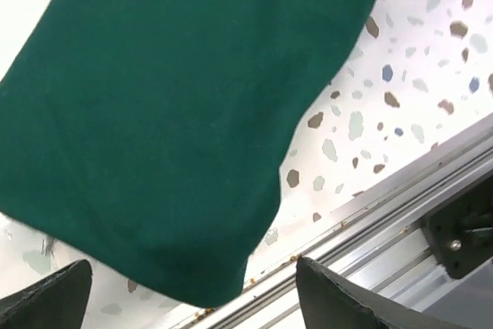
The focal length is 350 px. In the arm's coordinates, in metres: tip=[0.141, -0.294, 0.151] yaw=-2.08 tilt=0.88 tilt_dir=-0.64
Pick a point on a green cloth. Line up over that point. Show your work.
Green cloth: pixel (133, 135)
Going straight down, the gripper lands at: (179, 249)
Gap right in the picture ≈ -0.030 m
Gap up in the picture ≈ 0.072 m
Picture right, in the arm's axes = (cos(yaw), sin(yaw)) = (cos(-2.08), sin(-2.08)) = (-0.487, -0.873)
Picture up, in the arm's axes = (-sin(yaw), cos(yaw)) = (0.873, -0.487)
Move = gap right × picture right + gap up × picture up = -0.030 × (-0.487, -0.873) + 0.072 × (0.873, -0.487) = (0.077, -0.009) m
Target = tip + move = (0.141, -0.294) + (0.077, -0.009) = (0.218, -0.303) m
Length of the move = √(0.077² + (-0.009)²) = 0.078 m
Lined up already (within 0.02 m)? 0.078 ≥ 0.02, so no
